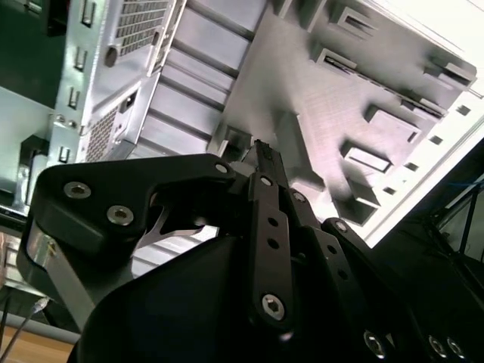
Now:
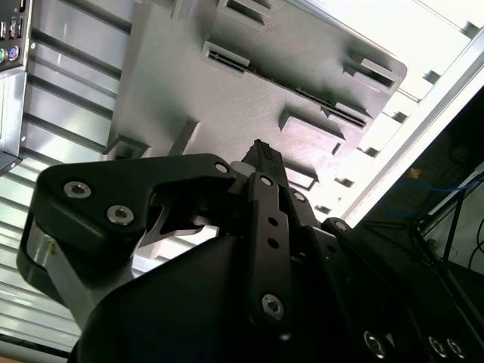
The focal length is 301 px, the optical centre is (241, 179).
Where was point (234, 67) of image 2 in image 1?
[341, 69]
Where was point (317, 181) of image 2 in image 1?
[392, 164]
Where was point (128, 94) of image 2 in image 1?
[241, 90]
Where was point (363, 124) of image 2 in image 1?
[441, 115]
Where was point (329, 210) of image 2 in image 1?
[394, 191]
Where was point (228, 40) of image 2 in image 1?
[334, 47]
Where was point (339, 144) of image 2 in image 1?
[415, 132]
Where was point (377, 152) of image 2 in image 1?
[441, 140]
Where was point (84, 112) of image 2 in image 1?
[199, 106]
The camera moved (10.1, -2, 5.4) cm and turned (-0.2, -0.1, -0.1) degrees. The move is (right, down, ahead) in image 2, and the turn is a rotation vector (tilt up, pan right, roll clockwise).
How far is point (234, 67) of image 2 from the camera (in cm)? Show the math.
In image 1: (341, 69)
Lens distortion: small
Without the rotation = (341, 69) rotated by (0.2, 0.1, 0.1) degrees = (342, 68)
Disparity in x = 342 - 234 = 108 px
Pixels from centre = 342 - 241 = 101 px
Depth = (focal length * move right - pixels from centre * move ahead) / disparity = (301 * 10.1 - 101 * 5.4) / 108 = (3040.1 - 545.4) / 108 = 2494.7 / 108 = 23.1 cm
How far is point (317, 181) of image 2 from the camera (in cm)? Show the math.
In image 1: (392, 164)
Lens distortion: small
Without the rotation = (392, 164) rotated by (0.2, 0.1, 0.1) degrees = (393, 163)
Disparity in x = 393 - 317 = 76 px
Pixels from centre = 393 - 241 = 152 px
Depth = (focal length * move right - pixels from centre * move ahead) / disparity = (301 * 10.1 - 152 * 5.4) / 76 = (3040.1 - 820.8) / 76 = 2219.3 / 76 = 29.2 cm
